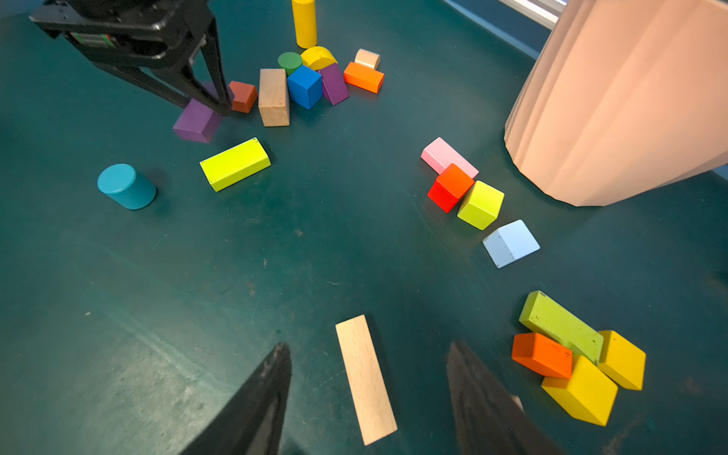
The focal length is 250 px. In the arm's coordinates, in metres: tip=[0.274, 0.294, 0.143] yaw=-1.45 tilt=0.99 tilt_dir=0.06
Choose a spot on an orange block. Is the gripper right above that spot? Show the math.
Orange block: at (363, 76)
Where the gripper would land: (350, 365)
Error right in the picture ~ 0.004 m
Error up in the picture ~ 0.318 m
Picture right, in the arm's axes = (cos(yaw), sin(yaw)) = (cos(-1.45), sin(-1.45)) = (0.121, -0.993)
Picture up, in the arm's axes = (-sin(yaw), cos(yaw)) = (0.993, 0.121)
Move = error right * picture right + error up * picture up = 0.004 * (0.121, -0.993) + 0.318 * (0.993, 0.121) = (0.316, 0.035) m
New position = tip + move = (0.274, 0.294) + (0.316, 0.035) = (0.590, 0.329) m
Length of the move = sqrt(0.316**2 + 0.035**2) = 0.318 m
Lined up (within 0.02 m)? 0.318 >= 0.02, so no
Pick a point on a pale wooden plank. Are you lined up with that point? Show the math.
Pale wooden plank: at (364, 378)
Where the gripper would land: (350, 365)
Error right in the picture ~ 0.011 m
Error up in the picture ~ -0.008 m
Picture right, in the arm's axes = (cos(yaw), sin(yaw)) = (cos(-1.45), sin(-1.45)) = (0.121, -0.993)
Picture up, in the arm's axes = (-sin(yaw), cos(yaw)) = (0.993, 0.121)
Move = error right * picture right + error up * picture up = 0.011 * (0.121, -0.993) + (-0.008) * (0.993, 0.121) = (-0.007, -0.012) m
New position = tip + move = (0.274, 0.294) + (-0.007, -0.012) = (0.267, 0.282) m
Length of the move = sqrt((-0.007)**2 + (-0.012)**2) = 0.014 m
Lined up (within 0.02 m)? 0.014 < 0.02, so yes
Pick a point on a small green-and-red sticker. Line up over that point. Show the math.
Small green-and-red sticker: at (91, 38)
Where the gripper would land: (350, 365)
Error right in the picture ~ -0.183 m
Error up in the picture ~ 0.169 m
Picture right, in the arm's axes = (cos(yaw), sin(yaw)) = (cos(-1.45), sin(-1.45)) = (0.121, -0.993)
Picture up, in the arm's axes = (-sin(yaw), cos(yaw)) = (0.993, 0.121)
Move = error right * picture right + error up * picture up = -0.183 * (0.121, -0.993) + 0.169 * (0.993, 0.121) = (0.146, 0.202) m
New position = tip + move = (0.274, 0.294) + (0.146, 0.202) = (0.420, 0.496) m
Length of the move = sqrt(0.146**2 + 0.202**2) = 0.249 m
Lined up before moving (within 0.02 m)? 0.249 >= 0.02, so no
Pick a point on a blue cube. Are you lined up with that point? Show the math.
Blue cube: at (306, 86)
Where the gripper would land: (350, 365)
Error right in the picture ~ -0.064 m
Error up in the picture ~ 0.269 m
Picture right, in the arm's axes = (cos(yaw), sin(yaw)) = (cos(-1.45), sin(-1.45)) = (0.121, -0.993)
Picture up, in the arm's axes = (-sin(yaw), cos(yaw)) = (0.993, 0.121)
Move = error right * picture right + error up * picture up = -0.064 * (0.121, -0.993) + 0.269 * (0.993, 0.121) = (0.259, 0.096) m
New position = tip + move = (0.274, 0.294) + (0.259, 0.096) = (0.533, 0.390) m
Length of the move = sqrt(0.259**2 + 0.096**2) = 0.276 m
Lined up (within 0.02 m)? 0.276 >= 0.02, so no
